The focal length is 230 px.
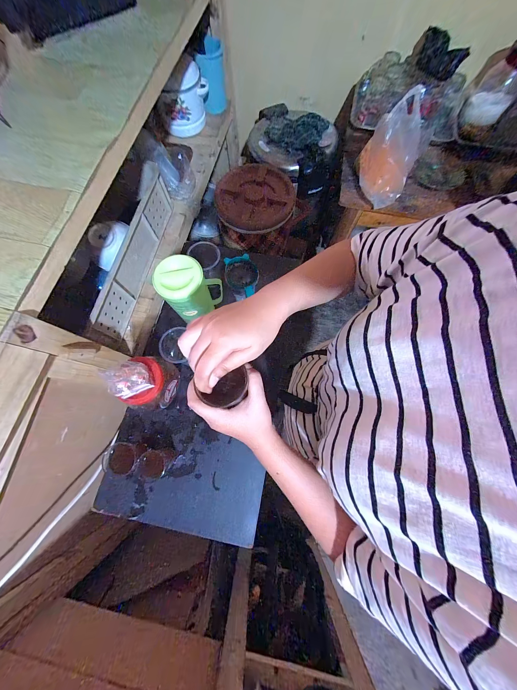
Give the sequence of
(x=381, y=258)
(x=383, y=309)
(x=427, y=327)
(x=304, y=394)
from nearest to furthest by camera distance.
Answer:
(x=427, y=327), (x=383, y=309), (x=381, y=258), (x=304, y=394)

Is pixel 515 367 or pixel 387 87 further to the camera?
pixel 387 87

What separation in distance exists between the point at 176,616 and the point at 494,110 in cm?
183.4

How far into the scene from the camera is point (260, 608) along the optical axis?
2.015 ft

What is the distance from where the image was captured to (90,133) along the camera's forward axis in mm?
467

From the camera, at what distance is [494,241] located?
0.181m

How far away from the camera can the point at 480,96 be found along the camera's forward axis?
0.798 metres

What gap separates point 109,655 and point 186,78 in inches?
60.83

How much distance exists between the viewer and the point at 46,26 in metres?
0.502

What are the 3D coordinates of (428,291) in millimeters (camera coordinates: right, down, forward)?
(169, -53, 224)

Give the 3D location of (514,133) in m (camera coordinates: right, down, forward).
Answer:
(0.884, -0.728, 0.778)

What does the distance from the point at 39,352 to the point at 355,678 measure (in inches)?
36.87

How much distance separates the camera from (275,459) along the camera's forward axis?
0.312m

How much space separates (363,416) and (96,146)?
2.263ft

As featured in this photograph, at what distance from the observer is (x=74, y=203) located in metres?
0.420

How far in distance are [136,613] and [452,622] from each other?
0.748m

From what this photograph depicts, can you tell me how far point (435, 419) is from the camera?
187mm

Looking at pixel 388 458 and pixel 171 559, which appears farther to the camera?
pixel 171 559

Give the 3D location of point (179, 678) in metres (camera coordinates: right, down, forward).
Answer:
(-0.157, 0.660, 0.446)

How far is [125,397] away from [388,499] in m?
0.473

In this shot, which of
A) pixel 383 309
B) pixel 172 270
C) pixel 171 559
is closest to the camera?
pixel 383 309

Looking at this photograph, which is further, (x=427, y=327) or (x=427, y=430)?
(x=427, y=327)

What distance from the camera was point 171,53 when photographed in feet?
2.130
